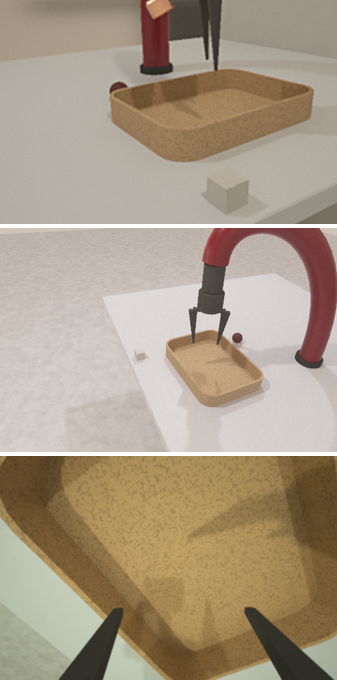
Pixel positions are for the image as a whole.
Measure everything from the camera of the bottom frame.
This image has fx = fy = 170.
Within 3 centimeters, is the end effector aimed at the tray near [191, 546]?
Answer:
yes
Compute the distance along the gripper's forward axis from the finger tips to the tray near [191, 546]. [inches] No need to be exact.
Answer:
4 inches
